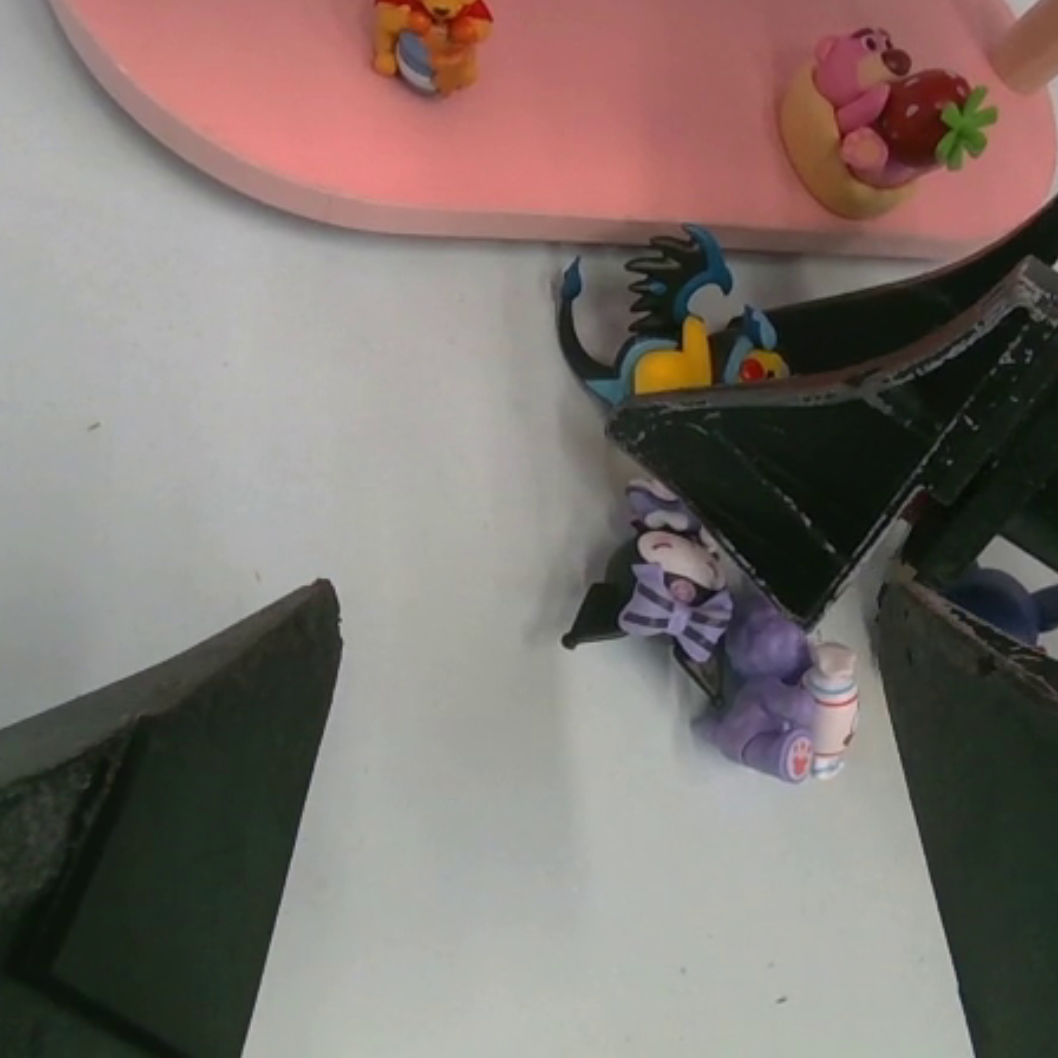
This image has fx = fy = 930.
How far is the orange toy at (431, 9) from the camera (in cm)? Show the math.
True size: about 3.0 cm
Edge pixels: (376, 7), (487, 11)
Size in pixels = sqrt((487 - 376)^2 + (11 - 7)^2) = 111 px
Depth = focal length * true size / size in pixels = 930 * 3.0 / 111 = 25.1 cm
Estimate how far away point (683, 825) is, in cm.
27.0
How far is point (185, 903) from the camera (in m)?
0.097
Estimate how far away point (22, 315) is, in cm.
23.2
